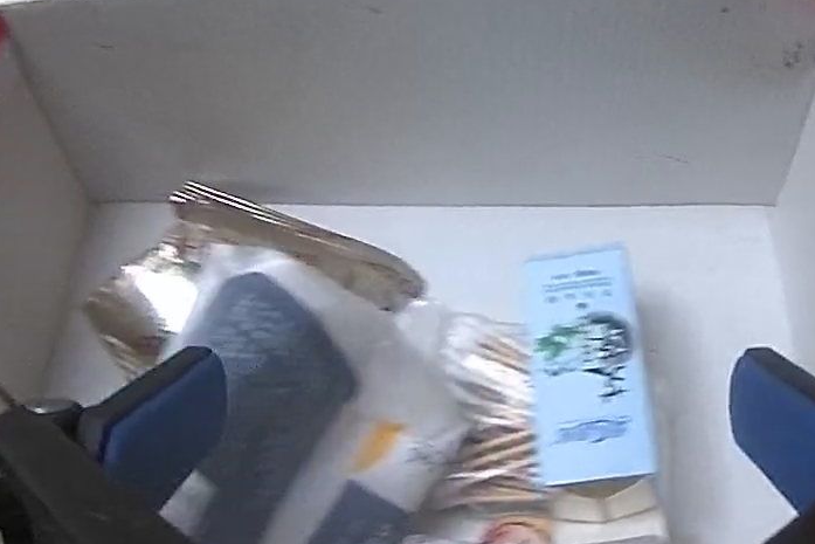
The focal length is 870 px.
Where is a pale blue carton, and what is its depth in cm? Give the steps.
Pixel: (594, 431)
Edges: (532, 372), (643, 359)
Span in pixels = √((643 − 532)² + (372 − 359)²) = 112 px
True span ≈ 3.0 cm
Depth = focal length × true span ÷ span in pixels = 870 × 3.0 ÷ 112 = 23.3 cm
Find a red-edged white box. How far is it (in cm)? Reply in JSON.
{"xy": [464, 124], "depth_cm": 29.7}
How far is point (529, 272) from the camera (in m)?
0.248
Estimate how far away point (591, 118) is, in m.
0.292
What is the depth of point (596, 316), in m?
0.236
